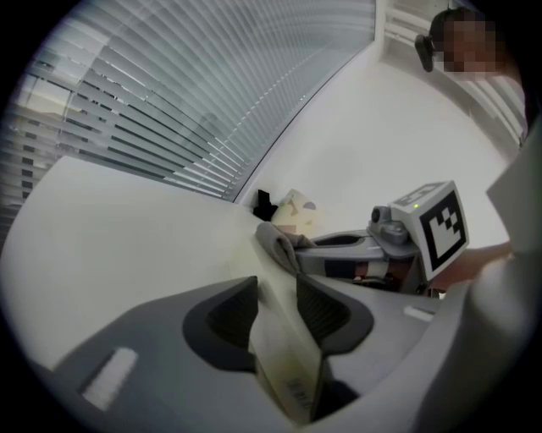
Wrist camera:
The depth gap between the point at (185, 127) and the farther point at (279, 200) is 50.2 cm.
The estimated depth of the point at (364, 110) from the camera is 57.1 cm.
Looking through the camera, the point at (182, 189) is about 28.5 cm away.
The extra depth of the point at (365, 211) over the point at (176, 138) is 32.3 cm.
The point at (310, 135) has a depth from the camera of 61.1 cm.
